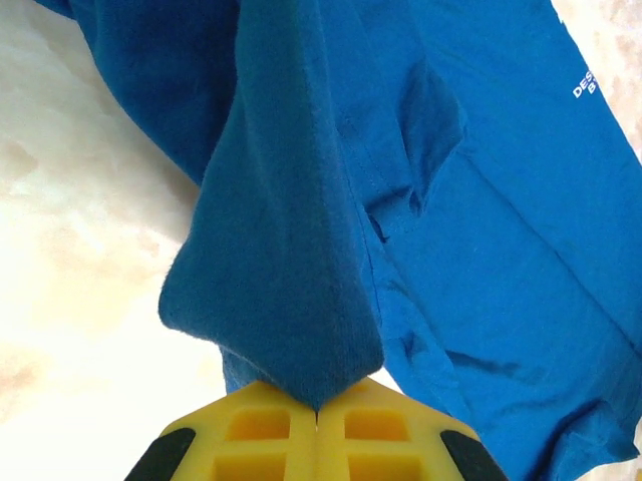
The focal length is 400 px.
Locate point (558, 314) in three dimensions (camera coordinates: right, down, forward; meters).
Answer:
(0.198, 0.057, 0.317)

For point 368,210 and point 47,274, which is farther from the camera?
point 368,210

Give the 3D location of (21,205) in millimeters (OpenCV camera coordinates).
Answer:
(-109, -14, 145)

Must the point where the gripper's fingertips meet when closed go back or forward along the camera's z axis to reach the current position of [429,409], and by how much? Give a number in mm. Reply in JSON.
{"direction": "back", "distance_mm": 22}

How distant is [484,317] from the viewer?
26.6cm

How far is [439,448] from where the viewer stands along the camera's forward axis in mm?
59

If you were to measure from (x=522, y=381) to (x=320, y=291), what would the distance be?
295 mm

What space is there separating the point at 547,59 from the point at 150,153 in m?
0.258

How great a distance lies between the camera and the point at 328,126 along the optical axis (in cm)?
8.0

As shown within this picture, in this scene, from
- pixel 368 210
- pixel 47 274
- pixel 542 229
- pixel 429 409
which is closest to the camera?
pixel 429 409

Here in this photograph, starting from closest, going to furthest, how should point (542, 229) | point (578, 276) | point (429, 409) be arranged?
point (429, 409) → point (542, 229) → point (578, 276)

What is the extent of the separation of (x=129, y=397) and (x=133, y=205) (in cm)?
8.3

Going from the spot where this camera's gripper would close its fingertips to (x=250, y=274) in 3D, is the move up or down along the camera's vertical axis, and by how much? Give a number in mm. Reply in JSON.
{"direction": "up", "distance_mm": 28}

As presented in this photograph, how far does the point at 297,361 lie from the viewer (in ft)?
0.241

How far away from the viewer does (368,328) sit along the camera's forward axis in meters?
0.075

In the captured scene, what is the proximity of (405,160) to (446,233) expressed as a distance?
59 mm

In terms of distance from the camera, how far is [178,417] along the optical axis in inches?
7.13

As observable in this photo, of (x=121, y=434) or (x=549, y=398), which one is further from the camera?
(x=549, y=398)

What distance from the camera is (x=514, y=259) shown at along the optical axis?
27.4 centimetres

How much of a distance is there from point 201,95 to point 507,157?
0.198 metres

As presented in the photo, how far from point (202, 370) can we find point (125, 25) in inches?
5.69

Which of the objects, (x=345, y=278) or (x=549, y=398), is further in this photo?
(x=549, y=398)

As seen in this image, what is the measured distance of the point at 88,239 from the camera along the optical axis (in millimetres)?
157

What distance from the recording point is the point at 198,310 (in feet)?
0.316

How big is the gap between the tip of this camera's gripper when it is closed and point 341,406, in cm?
2.3

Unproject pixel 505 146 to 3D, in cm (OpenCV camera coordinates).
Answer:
(12.3, -6.3, 25.2)

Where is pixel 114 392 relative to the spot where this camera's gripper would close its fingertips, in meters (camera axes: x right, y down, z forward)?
(-0.086, 0.029, 0.073)
